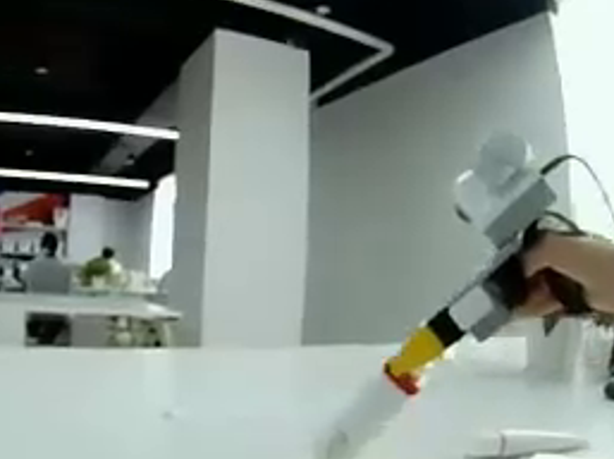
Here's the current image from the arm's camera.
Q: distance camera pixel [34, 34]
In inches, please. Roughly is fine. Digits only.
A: 122
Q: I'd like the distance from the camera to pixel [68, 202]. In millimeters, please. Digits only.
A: 4880
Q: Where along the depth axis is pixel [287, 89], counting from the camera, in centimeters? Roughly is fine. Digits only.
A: 334
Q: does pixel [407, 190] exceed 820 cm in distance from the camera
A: No
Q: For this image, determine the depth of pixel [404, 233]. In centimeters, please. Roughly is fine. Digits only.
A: 352
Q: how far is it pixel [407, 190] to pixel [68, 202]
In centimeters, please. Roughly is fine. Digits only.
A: 346
